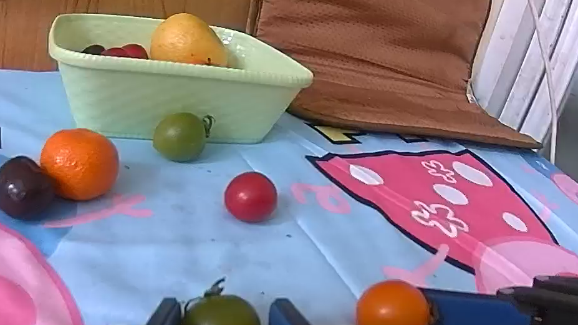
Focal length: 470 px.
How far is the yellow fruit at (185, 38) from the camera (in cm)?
37.3
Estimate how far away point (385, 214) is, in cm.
26.4
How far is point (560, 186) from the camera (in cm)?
40.8
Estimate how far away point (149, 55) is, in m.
0.363
